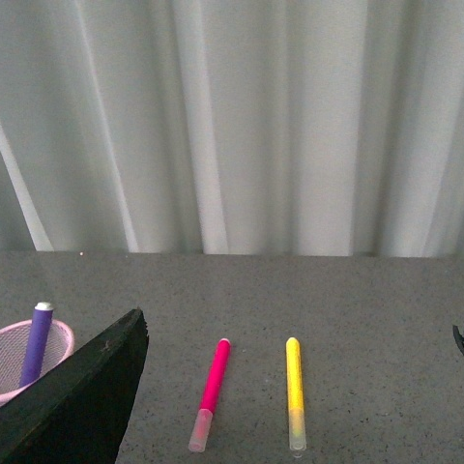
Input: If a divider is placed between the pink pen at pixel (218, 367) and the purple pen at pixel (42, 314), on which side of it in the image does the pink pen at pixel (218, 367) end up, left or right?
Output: Right
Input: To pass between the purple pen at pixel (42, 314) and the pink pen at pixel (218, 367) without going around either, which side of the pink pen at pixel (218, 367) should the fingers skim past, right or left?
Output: Left
